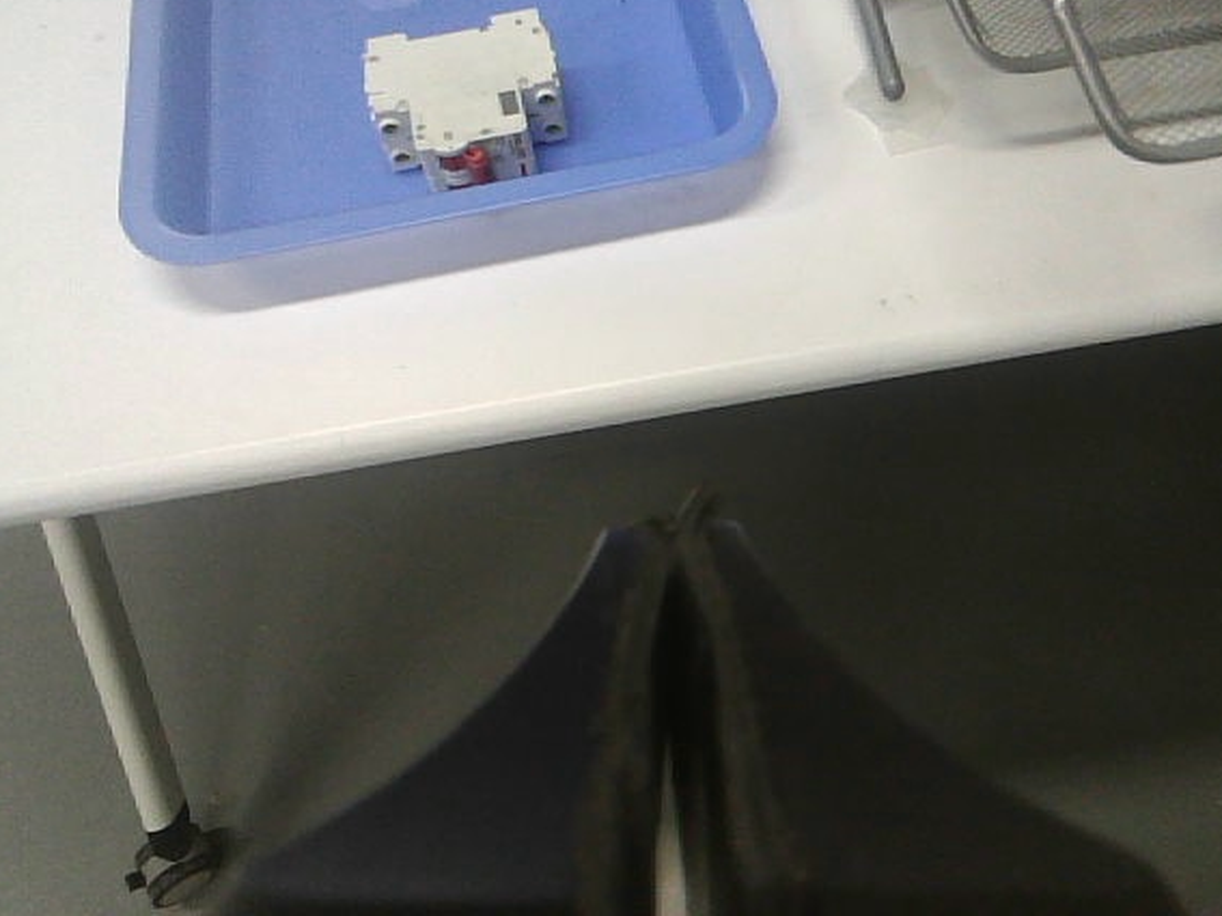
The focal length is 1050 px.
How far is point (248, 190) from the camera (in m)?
0.45
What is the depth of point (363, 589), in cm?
116.0
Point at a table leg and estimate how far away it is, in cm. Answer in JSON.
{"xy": [177, 861], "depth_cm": 102.9}
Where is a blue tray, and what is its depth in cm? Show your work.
Pixel: (253, 156)
Edges: (130, 72), (768, 72)
Size in the image = 768 − 130 = 638 px
Physical size ≈ 26.5 cm
Depth = focal length × physical size / size in the image = 1050 × 26.5 / 638 = 43.6 cm
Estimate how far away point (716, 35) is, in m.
0.45
